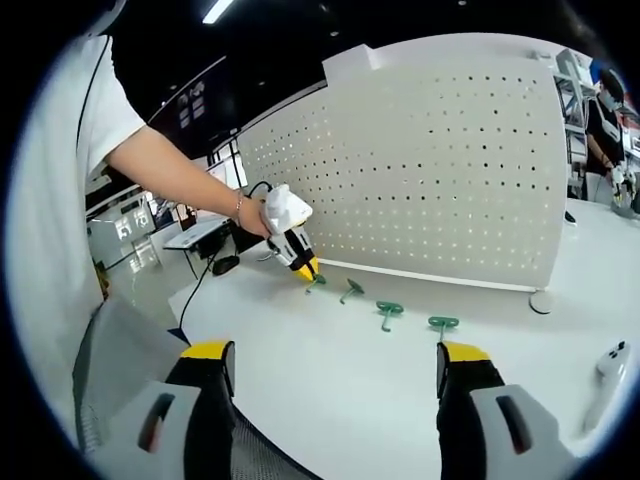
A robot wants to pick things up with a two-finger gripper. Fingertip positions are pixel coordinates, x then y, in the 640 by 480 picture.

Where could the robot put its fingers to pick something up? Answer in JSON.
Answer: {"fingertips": [[440, 313], [449, 339]]}

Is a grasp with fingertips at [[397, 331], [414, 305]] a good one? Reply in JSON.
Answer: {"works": false, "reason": "misses"}

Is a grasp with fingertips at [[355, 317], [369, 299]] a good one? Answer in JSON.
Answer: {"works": false, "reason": "misses"}

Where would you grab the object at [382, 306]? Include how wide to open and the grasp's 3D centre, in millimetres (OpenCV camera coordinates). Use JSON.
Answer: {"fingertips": [[387, 298], [388, 328]], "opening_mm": 68, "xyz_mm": [87, 104, 308]}

